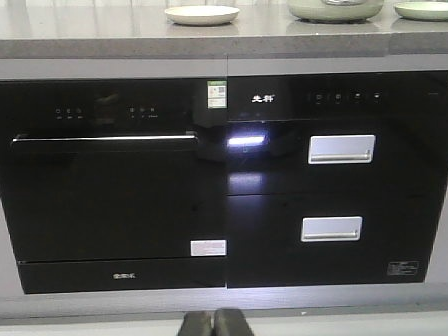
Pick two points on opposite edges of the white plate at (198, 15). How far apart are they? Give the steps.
True size ~ 17.0 cm
Edge pixels: (167, 15), (236, 15)
Size in the image = 236 - 167 = 69 px
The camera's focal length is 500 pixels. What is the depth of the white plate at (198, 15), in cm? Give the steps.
Depth = focal length * true size / size in the image = 500 * 17.0 / 69 = 123.2 cm
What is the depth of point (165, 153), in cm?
123.5
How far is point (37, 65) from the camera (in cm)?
112.0
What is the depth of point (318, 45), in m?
1.120
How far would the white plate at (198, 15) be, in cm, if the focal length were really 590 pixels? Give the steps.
Depth = focal length * true size / size in the image = 590 * 17.0 / 69 = 145.4 cm
